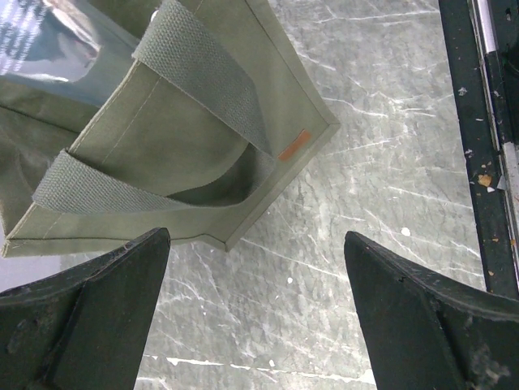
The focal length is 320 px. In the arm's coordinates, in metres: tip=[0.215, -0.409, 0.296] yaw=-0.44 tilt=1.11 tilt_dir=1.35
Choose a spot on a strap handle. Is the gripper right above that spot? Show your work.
Strap handle: pixel (177, 48)
Spot straight below the gripper: (356, 252)
Error right in the image ≈ -0.049 m
Error up in the image ≈ 0.109 m
Image right, in the arm's axes = (cos(yaw), sin(yaw)) = (cos(-0.44), sin(-0.44)) = (0.905, -0.426)
Image up, in the arm's axes = (-sin(yaw), cos(yaw)) = (0.426, 0.905)
Move = error right · image right + error up · image up = -0.049 · (0.905, -0.426) + 0.109 · (0.426, 0.905) = (0.002, 0.120) m
New position = tip + move = (0.215, -0.409) + (0.002, 0.120) = (0.217, -0.289) m
Length of the move = √(0.002² + 0.120²) = 0.120 m
Lined up (within 0.02 m)? 0.120 ≥ 0.02, so no
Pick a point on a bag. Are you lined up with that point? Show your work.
Bag: pixel (216, 115)
Spot straight below the gripper: (356, 252)
Error right in the image ≈ -0.056 m
Error up in the image ≈ 0.092 m
Image right, in the arm's axes = (cos(yaw), sin(yaw)) = (cos(-0.44), sin(-0.44)) = (0.905, -0.426)
Image up, in the arm's axes = (-sin(yaw), cos(yaw)) = (0.426, 0.905)
Move = error right · image right + error up · image up = -0.056 · (0.905, -0.426) + 0.092 · (0.426, 0.905) = (-0.011, 0.107) m
New position = tip + move = (0.215, -0.409) + (-0.011, 0.107) = (0.204, -0.302) m
Length of the move = √((-0.011)² + 0.107²) = 0.108 m
Lined up (within 0.02 m)? 0.108 ≥ 0.02, so no
